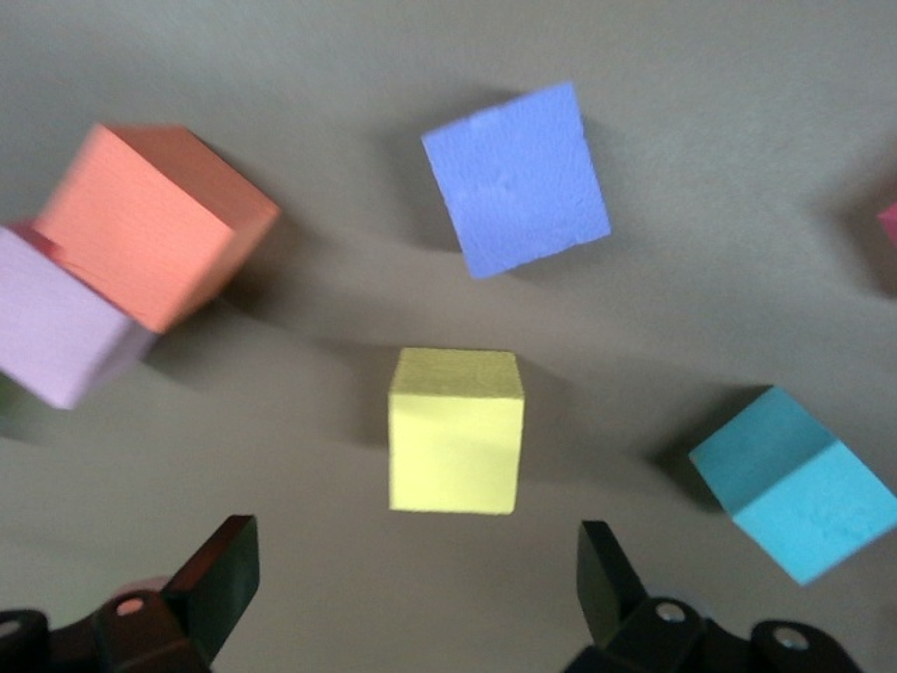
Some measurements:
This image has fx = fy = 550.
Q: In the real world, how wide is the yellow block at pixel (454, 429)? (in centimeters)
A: about 5.9 centimeters
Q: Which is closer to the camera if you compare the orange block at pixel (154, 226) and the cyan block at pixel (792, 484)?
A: the orange block
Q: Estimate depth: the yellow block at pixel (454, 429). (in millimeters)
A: about 242 millimeters
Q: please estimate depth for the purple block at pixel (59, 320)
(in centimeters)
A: about 22.7 centimeters
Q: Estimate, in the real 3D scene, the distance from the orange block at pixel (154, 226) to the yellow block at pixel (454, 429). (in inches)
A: about 5.9 inches
